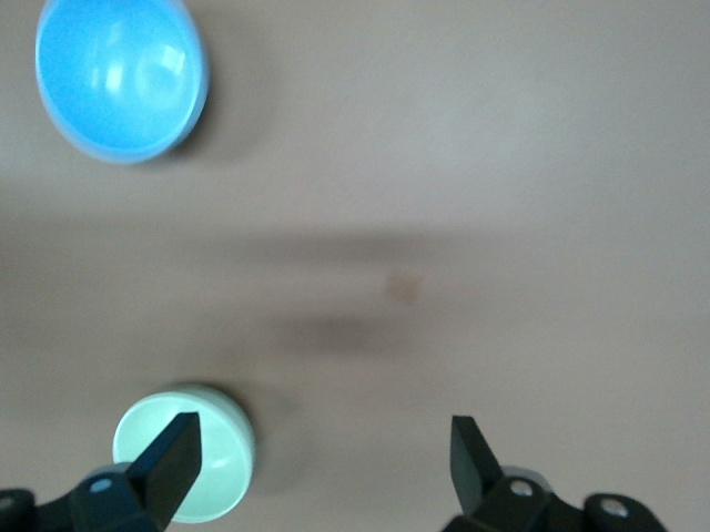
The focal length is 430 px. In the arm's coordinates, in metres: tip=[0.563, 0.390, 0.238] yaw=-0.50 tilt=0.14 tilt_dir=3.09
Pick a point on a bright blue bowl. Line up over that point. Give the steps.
Bright blue bowl: at (122, 69)
Spot straight below the gripper: (375, 287)
Offset right in the picture ~ -0.207 m
Offset up in the picture ~ 0.191 m
Picture right, in the arm's axes = (cos(yaw), sin(yaw)) = (cos(-0.50), sin(-0.50)) = (0.878, -0.479)
Picture up, in the arm's axes = (-sin(yaw), cos(yaw)) = (0.479, 0.878)
Move = offset right * picture right + offset up * picture up = -0.207 * (0.878, -0.479) + 0.191 * (0.479, 0.878) = (-0.090, 0.267) m
Goal = tip + move = (0.563, 0.390) + (-0.090, 0.267) = (0.473, 0.657) m
Length of the move = sqrt((-0.090)**2 + 0.267**2) = 0.282 m
Lined up before moving (within 0.02 m)? 0.282 >= 0.02, so no
